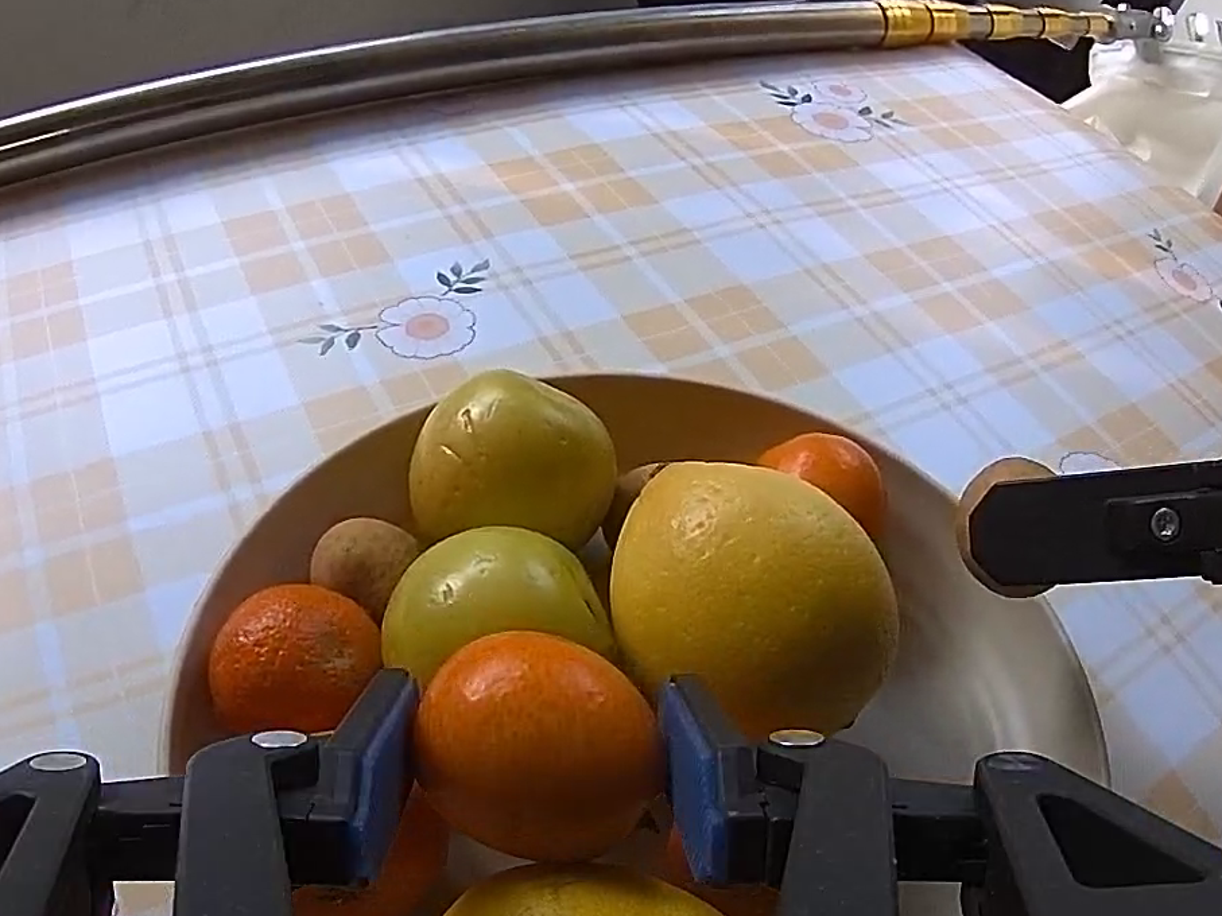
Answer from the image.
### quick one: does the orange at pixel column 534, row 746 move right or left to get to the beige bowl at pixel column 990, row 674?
right

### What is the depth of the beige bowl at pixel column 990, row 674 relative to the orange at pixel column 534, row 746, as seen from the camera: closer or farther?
farther

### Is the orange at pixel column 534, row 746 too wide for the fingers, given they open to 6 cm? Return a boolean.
false

